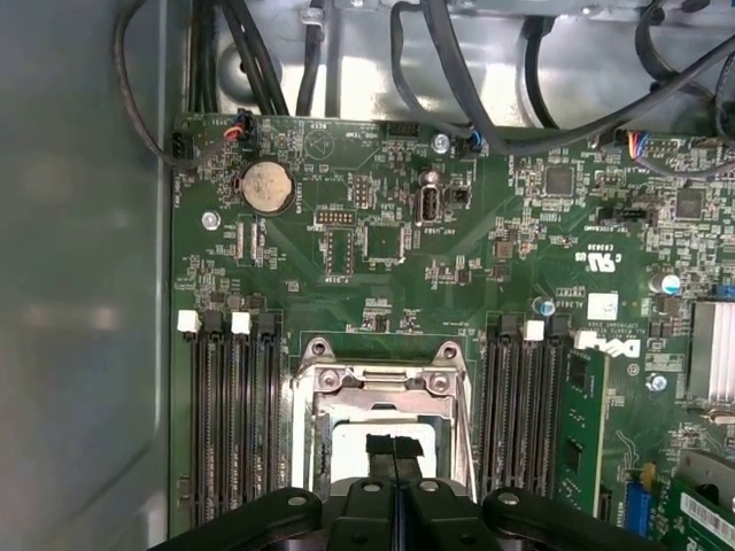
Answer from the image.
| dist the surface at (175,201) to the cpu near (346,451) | 13cm. |
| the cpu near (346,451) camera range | 19cm. |
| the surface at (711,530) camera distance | 16cm. |
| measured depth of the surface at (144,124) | 16cm. |
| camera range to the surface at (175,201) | 19cm. |
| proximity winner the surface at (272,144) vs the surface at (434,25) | The surface at (434,25). |
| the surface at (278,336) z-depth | 19cm. |
